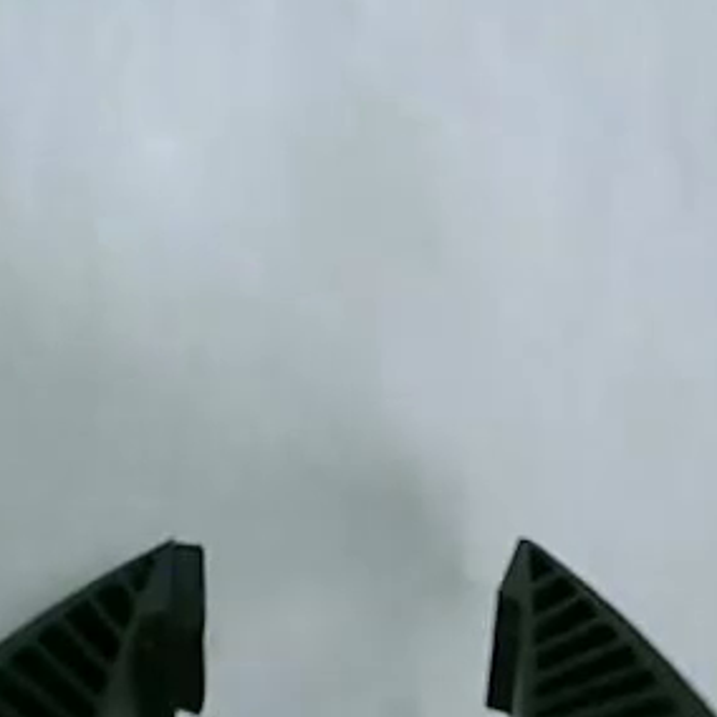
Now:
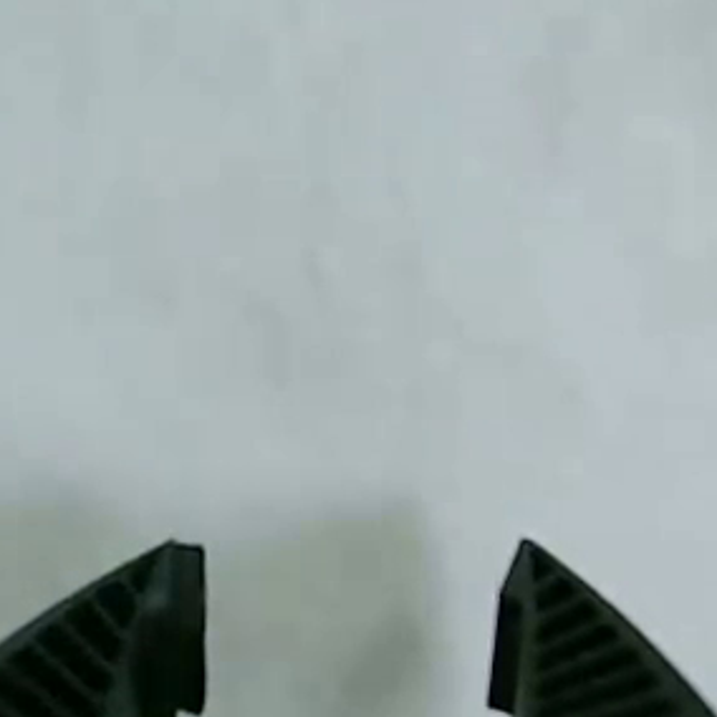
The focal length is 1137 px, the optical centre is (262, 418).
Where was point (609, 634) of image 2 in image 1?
on the gripper
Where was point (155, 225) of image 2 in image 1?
[655, 334]
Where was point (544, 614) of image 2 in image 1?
on the gripper
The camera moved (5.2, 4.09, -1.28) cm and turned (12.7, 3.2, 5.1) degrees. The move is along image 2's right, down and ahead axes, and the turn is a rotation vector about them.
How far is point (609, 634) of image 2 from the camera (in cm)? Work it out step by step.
Same point in image 1: it moves with the camera, so can't triangulate
Depth by eye ~ 10.8 cm
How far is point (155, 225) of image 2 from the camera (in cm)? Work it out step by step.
Same point in image 1: (655, 334)
Lens distortion: small
Corrected for the turn = (655, 334) rotated by (-12.7, -3.2, -5.1) degrees = (589, 555)
Parallax in x = 589 - 155 = 434 px
Pixels from centre = 589 - 262 = 327 px
Depth = (focal length * move right - pixels from centre * move ahead) / parallax = (1137 * 5.2 - 327 * (-1.28)) / 434 = (5912.4 - (-418.56)) / 434 = 6330.96 / 434 = 14.6 cm
